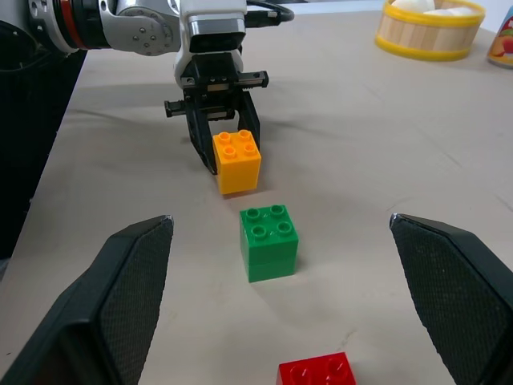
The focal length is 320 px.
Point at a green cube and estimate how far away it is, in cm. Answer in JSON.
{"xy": [268, 241], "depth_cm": 19.2}
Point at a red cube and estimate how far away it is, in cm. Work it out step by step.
Location: (317, 371)
Edge pixels: (278, 368), (350, 368)
Size in pixels = 350 − 278 = 72 px
Physical size ≈ 3.3 cm
Depth = focal length × physical size ÷ size in pixels = 320 × 3.3 ÷ 72 = 14.7 cm
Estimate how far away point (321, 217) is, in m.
0.253
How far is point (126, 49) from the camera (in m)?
0.299
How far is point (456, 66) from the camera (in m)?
0.520
